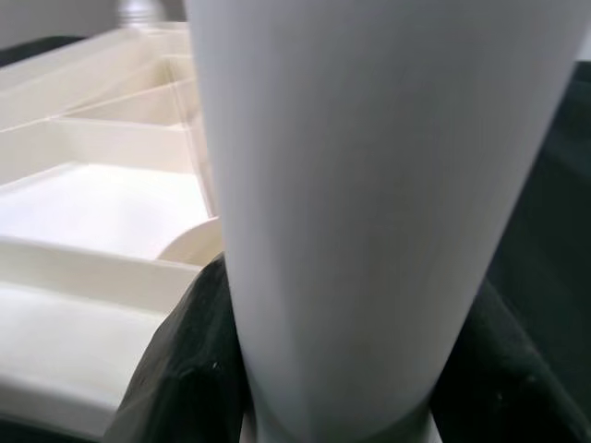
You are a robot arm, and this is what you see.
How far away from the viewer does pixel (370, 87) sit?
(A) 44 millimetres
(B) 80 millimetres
(A) 44 millimetres
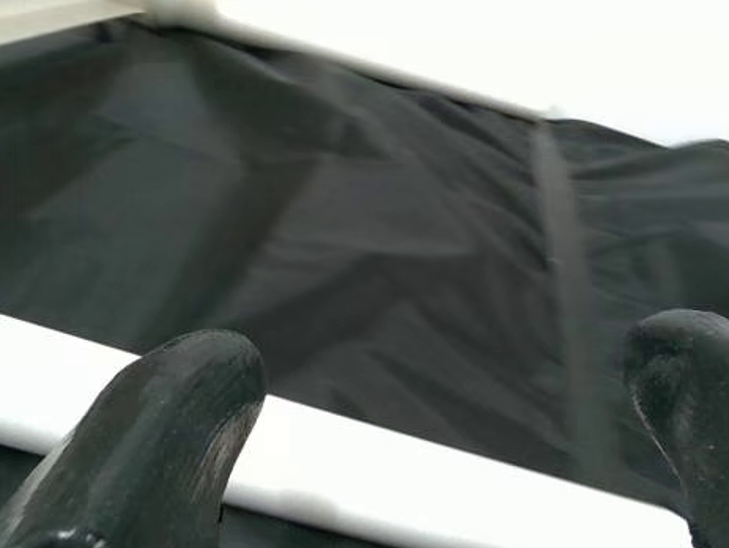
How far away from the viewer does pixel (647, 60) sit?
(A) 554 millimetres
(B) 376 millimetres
(A) 554 millimetres
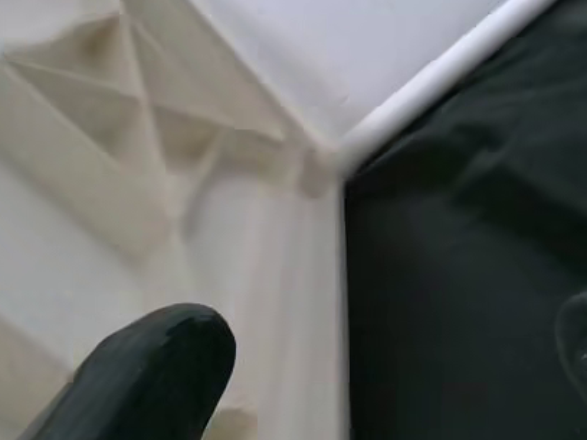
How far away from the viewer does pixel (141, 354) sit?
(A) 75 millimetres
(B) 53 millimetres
(A) 75 millimetres
